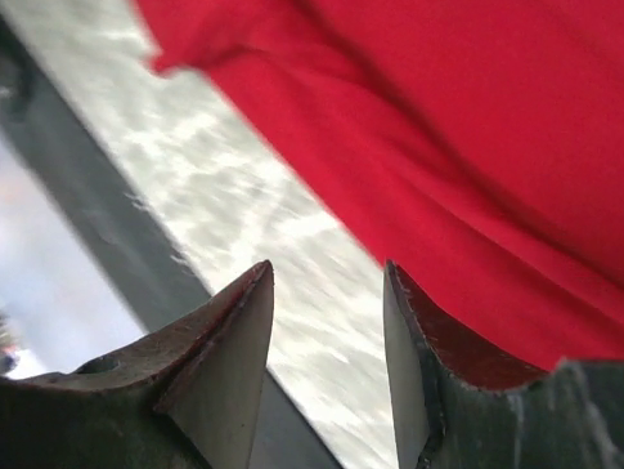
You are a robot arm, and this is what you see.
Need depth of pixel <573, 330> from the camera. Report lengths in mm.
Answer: Roughly 204 millimeters.
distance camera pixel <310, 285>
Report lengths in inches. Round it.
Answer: Around 12 inches.
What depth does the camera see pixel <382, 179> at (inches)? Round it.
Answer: Approximately 9 inches.
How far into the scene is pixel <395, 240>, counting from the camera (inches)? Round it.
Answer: 10 inches or so.
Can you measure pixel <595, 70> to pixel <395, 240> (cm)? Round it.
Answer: 12 centimeters
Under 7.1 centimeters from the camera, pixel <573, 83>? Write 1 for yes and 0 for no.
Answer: 0
